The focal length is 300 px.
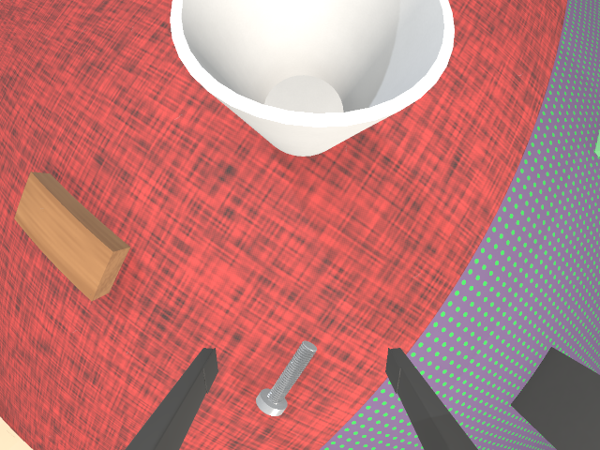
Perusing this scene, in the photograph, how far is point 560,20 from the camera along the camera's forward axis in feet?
0.51

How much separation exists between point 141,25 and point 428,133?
0.674ft

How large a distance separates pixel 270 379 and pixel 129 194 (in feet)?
0.47

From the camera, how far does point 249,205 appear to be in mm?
163

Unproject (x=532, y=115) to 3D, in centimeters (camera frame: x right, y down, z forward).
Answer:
(17.2, -8.1, 16.2)

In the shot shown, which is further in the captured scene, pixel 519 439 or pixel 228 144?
pixel 519 439

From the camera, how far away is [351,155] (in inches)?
6.40

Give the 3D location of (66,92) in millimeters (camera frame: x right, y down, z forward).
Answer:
(-171, -97, 155)

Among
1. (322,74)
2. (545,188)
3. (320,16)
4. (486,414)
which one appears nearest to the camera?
(320,16)

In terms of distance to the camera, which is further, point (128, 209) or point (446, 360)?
point (446, 360)

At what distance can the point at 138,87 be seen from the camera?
15.7 cm

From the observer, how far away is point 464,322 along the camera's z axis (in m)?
1.04

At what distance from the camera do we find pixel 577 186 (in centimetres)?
101.8

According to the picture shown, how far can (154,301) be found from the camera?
0.545 feet

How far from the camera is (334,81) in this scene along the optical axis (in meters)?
0.15

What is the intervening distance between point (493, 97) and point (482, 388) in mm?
1450

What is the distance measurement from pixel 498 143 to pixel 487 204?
4.3 centimetres
